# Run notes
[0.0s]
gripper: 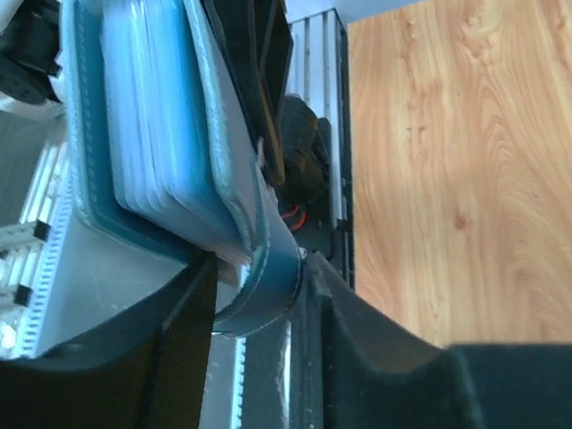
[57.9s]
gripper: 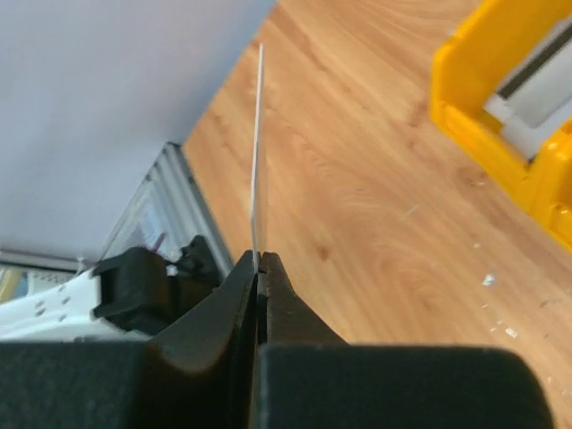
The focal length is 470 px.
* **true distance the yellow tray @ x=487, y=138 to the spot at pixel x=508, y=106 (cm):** 5
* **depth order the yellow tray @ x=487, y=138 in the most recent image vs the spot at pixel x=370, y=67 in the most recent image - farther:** spot at pixel x=370, y=67 in the most recent image
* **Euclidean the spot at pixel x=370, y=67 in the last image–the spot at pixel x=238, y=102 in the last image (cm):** 23
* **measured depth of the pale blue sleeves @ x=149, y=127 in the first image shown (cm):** 10
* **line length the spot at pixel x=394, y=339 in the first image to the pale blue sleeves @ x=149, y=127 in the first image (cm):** 6
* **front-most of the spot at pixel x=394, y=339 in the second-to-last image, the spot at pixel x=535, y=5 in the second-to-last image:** spot at pixel x=394, y=339 in the second-to-last image
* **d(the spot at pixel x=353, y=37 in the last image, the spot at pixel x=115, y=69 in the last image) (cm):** 35
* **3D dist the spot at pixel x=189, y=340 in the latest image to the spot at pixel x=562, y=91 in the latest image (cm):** 36
